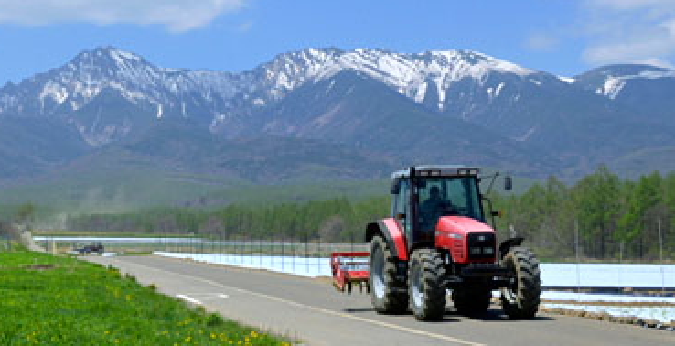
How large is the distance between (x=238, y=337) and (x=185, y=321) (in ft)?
10.3

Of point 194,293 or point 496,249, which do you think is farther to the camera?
point 194,293

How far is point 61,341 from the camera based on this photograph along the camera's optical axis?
1459 centimetres

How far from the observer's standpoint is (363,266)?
30078 mm

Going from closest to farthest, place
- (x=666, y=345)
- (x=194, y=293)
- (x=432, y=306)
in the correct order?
(x=666, y=345) → (x=432, y=306) → (x=194, y=293)

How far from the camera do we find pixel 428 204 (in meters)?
24.6

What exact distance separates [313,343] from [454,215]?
7.09 m

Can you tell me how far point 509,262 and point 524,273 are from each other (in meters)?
0.79

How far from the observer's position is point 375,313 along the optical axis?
2550 centimetres

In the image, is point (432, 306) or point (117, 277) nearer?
point (432, 306)

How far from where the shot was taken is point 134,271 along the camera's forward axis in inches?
2198

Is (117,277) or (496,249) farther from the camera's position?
(117,277)

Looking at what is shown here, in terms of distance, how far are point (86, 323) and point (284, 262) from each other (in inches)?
2028

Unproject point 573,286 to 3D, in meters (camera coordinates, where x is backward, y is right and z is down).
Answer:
(-45.48, 10.19, 5.00)

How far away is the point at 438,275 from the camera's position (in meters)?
22.0

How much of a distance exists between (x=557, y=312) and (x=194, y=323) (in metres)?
10.5

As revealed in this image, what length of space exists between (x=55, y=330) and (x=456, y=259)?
390 inches

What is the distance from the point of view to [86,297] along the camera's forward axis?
83.0 ft

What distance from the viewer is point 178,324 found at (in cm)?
1866

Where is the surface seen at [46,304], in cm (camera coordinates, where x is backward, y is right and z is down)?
(-2207, -664, 303)

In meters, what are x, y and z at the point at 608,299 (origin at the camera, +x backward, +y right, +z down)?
(-39.27, 10.06, 4.78)

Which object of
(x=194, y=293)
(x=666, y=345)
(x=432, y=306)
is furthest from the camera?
(x=194, y=293)
